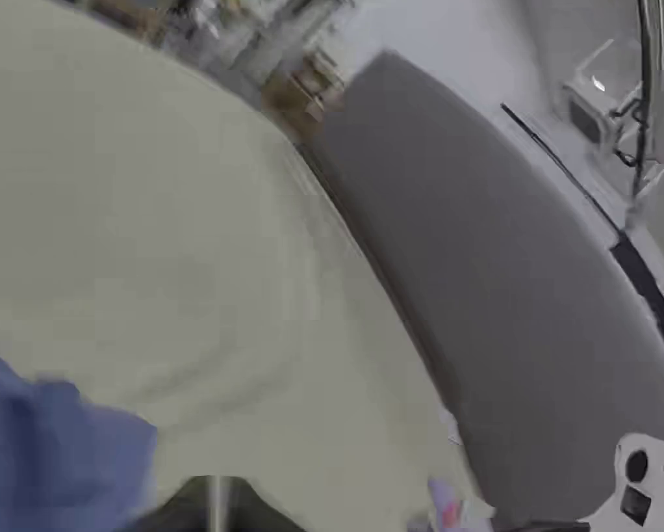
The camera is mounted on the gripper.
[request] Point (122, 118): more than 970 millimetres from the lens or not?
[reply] no
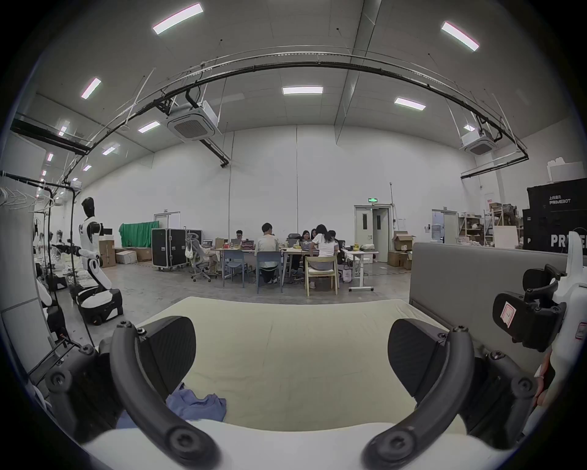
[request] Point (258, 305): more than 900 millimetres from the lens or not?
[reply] yes
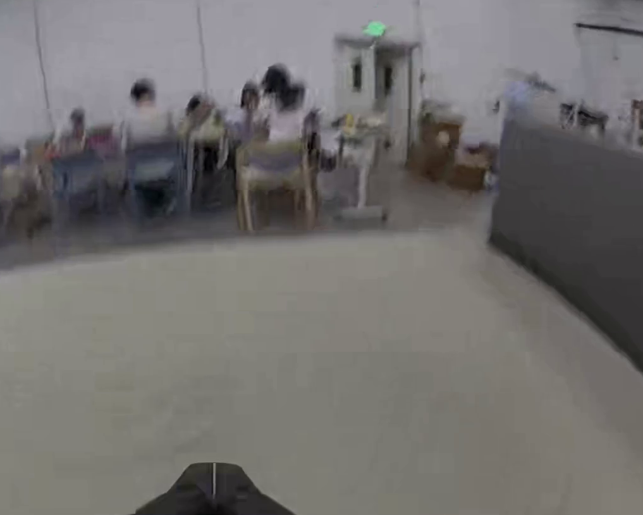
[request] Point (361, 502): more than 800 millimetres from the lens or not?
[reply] no
